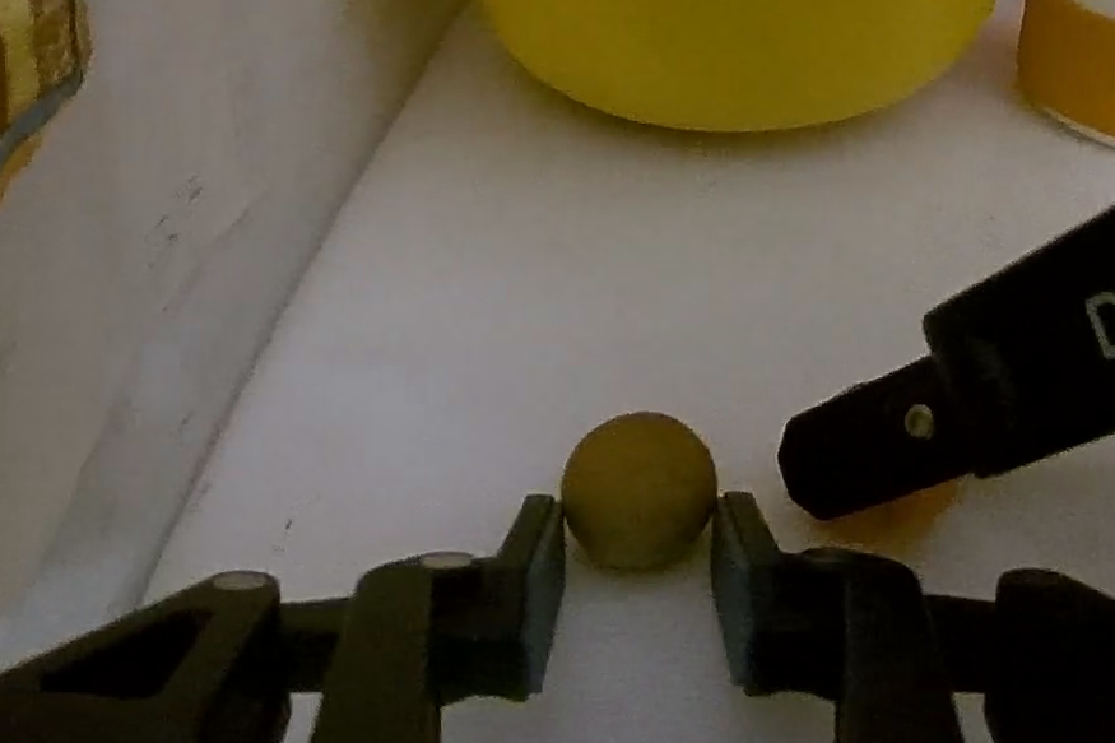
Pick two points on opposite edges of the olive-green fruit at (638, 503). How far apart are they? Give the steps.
True size ~ 2.8 cm
Edge pixels: (638, 412), (638, 575)
Size in the image = 575 - 412 = 163 px
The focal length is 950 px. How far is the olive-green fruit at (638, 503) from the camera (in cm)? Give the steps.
Depth = focal length * true size / size in the image = 950 * 2.8 / 163 = 16.3 cm
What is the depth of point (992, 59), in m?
0.320
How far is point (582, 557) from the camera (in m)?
0.169
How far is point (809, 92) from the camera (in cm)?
24.7
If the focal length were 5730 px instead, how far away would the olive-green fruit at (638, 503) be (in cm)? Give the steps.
Depth = focal length * true size / size in the image = 5730 * 2.8 / 163 = 98.4 cm
